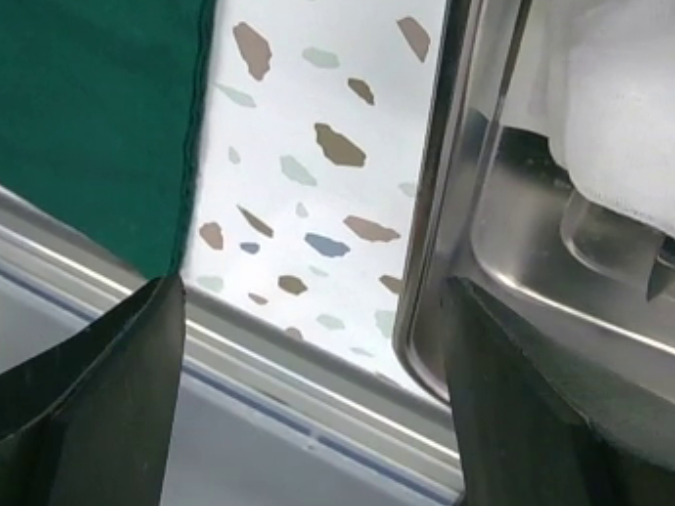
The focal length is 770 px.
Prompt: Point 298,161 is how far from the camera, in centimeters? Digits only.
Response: 25.8

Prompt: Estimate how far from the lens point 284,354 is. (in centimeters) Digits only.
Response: 38.6

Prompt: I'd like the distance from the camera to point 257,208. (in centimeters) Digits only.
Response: 29.3

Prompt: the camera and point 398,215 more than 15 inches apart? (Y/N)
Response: N

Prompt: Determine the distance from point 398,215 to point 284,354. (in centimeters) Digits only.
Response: 15.1

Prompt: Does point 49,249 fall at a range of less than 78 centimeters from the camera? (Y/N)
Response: Y

